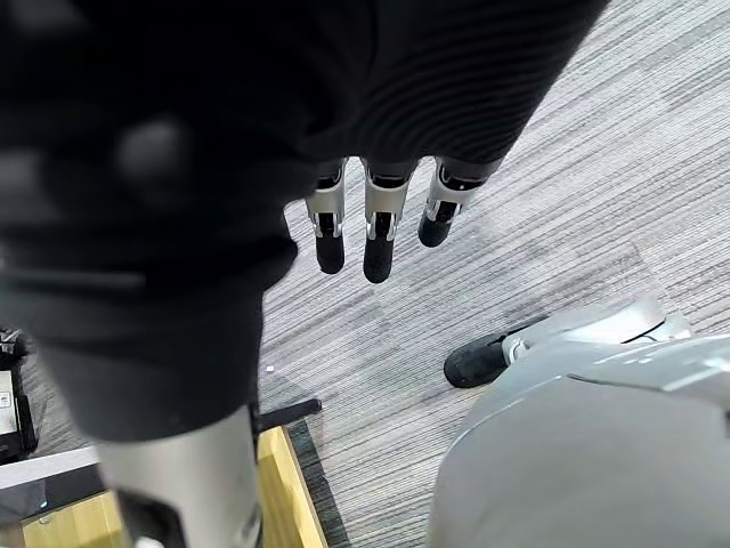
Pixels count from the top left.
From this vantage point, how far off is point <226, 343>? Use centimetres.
5.5 centimetres

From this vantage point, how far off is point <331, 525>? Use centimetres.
59.8 centimetres

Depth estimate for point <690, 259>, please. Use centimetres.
46.2 centimetres

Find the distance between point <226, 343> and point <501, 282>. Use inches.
21.6 inches

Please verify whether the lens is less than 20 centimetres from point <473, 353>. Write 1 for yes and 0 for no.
0

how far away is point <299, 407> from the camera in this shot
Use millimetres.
577 millimetres

